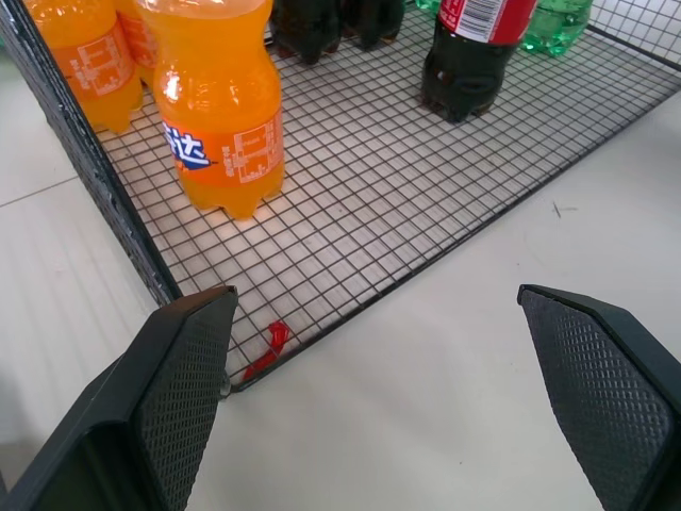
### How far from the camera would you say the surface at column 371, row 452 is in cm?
Approx. 18.0 cm.

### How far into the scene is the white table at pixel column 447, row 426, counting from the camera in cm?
Approx. 18.8 cm.

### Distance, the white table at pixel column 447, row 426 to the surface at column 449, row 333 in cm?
Approx. 4.7 cm.

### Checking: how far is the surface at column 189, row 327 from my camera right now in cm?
Approx. 7.8 cm.

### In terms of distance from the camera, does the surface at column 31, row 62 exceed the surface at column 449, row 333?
Nope.

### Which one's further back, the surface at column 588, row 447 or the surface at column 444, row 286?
The surface at column 444, row 286.

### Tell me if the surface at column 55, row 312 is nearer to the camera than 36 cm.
Yep.

